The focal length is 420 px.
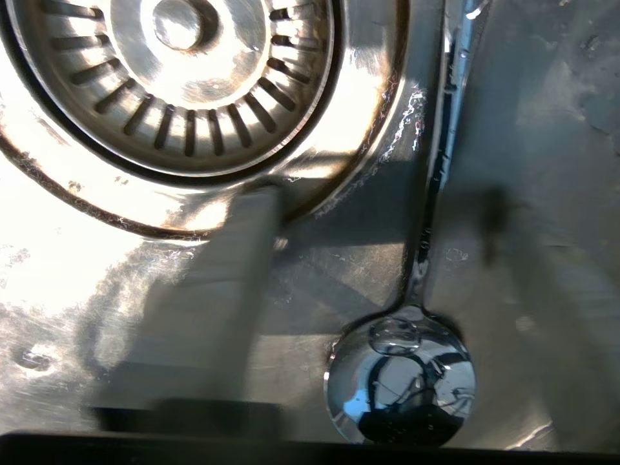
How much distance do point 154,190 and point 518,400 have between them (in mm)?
157

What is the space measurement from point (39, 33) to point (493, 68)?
124mm

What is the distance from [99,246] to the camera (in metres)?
0.139

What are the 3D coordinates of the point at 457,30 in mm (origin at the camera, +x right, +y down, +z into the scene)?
(40, -54, 108)

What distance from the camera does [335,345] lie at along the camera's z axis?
0.150 meters

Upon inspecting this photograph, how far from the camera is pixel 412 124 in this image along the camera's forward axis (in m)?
0.120

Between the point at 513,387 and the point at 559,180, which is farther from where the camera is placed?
the point at 513,387

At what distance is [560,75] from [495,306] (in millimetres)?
78

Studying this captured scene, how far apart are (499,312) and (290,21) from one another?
0.117 meters

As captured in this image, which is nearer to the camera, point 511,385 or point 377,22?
point 377,22

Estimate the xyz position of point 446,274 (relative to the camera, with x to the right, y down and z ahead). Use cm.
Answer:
(4.7, 1.4, 13.9)

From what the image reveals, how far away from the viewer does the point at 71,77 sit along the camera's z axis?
0.124 meters

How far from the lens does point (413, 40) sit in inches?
4.38

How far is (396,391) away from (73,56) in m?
0.141

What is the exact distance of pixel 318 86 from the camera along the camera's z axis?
120mm

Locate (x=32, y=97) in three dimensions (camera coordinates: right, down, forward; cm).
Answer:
(-7.7, -3.8, 12.4)

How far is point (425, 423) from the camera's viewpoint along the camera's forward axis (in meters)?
0.138

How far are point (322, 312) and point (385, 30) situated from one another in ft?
0.300

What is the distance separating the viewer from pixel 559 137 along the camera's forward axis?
0.118 meters

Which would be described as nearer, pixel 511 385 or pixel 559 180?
pixel 559 180

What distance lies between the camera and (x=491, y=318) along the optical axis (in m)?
0.145
